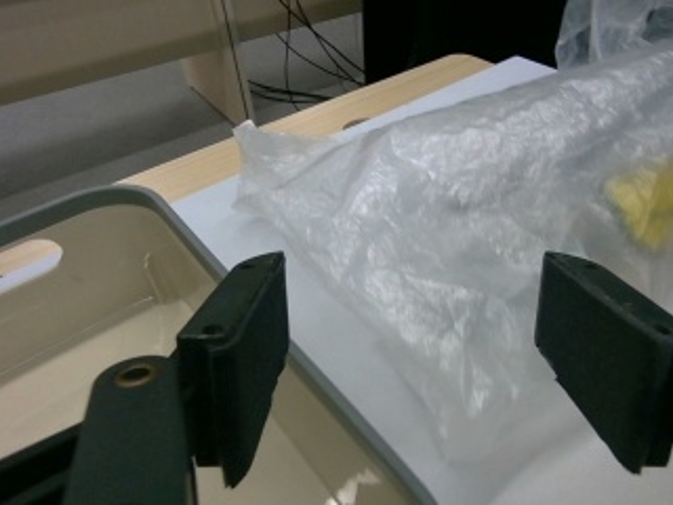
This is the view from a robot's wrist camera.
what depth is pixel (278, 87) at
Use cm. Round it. 209 cm.
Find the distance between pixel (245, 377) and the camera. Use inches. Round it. It's roughly 3 in from the lens.
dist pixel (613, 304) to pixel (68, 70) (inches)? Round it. 65 in or so.
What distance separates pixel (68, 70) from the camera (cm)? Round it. I'd estimate 140 cm.
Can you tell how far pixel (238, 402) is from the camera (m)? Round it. 0.07 m.
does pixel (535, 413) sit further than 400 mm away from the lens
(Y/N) N.
